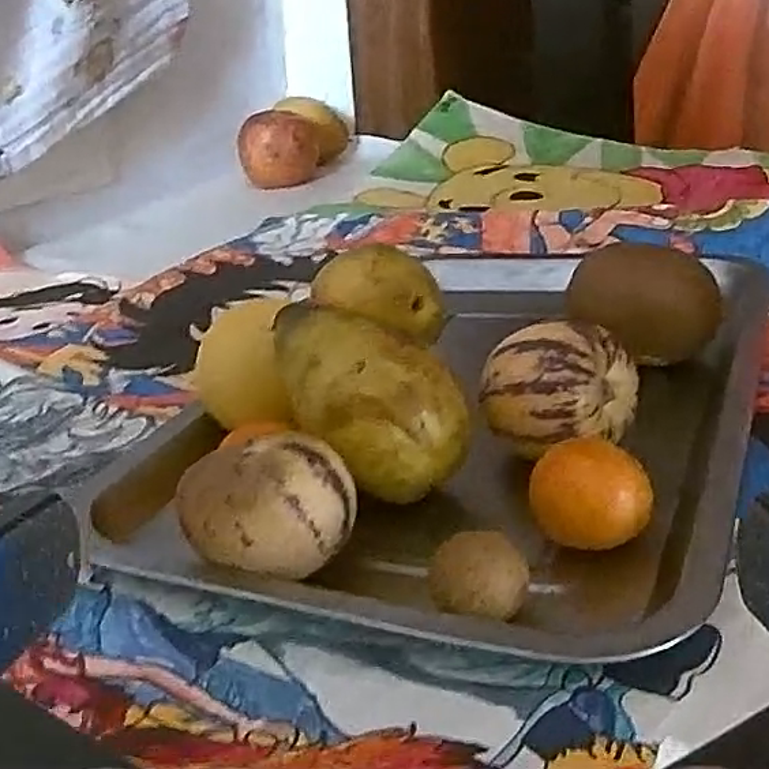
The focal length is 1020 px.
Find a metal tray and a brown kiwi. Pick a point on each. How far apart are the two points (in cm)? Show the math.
Metal tray: pixel (671, 586), depth ≈ 26.3 cm
Brown kiwi: pixel (656, 296), depth ≈ 39.3 cm
Gap in the image plane ≈ 7.9 cm
Depth gap = 39.3 − 26.3 = 13.0 cm
Distance = √(gap in the image plane² + depth gap²) = √(7.9² + 13.0²) = 15.2 cm
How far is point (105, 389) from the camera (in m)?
0.428
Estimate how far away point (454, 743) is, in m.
0.216
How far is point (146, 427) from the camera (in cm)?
39.9
